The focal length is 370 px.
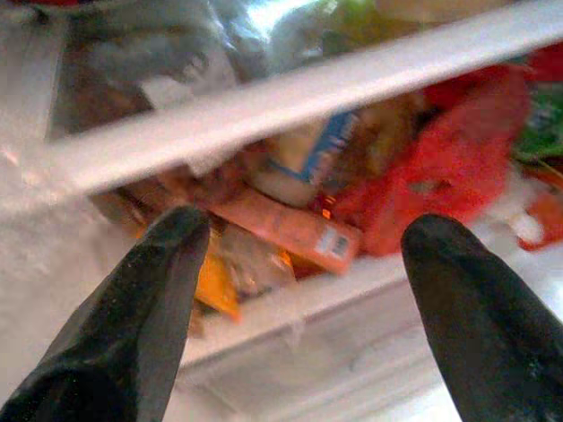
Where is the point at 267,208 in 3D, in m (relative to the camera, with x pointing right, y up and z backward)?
(-0.013, 0.002, -0.341)

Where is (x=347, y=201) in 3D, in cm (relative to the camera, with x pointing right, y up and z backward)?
(6.4, 1.0, -35.8)

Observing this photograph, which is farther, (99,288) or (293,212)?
(293,212)

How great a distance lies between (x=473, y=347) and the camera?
6.8 cm

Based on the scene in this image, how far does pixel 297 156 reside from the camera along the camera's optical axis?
1.049 ft

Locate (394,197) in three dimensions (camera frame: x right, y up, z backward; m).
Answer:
(0.103, 0.012, -0.331)

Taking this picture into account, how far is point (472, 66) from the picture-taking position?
206mm

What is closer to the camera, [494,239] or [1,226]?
[1,226]

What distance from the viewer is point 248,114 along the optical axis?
0.176 meters

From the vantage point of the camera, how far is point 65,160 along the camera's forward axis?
0.157 m

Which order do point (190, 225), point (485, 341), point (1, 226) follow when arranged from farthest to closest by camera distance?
point (1, 226) → point (190, 225) → point (485, 341)

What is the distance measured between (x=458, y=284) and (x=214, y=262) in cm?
27.5

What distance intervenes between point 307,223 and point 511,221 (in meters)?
0.200

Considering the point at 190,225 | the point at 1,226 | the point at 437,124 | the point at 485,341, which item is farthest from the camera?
the point at 437,124

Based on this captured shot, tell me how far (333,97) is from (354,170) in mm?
171

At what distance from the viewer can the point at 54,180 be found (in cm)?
15.4

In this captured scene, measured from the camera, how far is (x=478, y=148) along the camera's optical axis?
1.001ft

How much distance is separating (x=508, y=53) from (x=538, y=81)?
13.0cm

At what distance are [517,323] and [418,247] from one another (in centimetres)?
3.5

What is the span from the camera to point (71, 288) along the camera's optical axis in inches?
8.47

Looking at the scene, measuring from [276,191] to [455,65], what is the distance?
184 mm

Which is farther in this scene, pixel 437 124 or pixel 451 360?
pixel 437 124

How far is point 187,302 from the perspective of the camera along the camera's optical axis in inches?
3.35
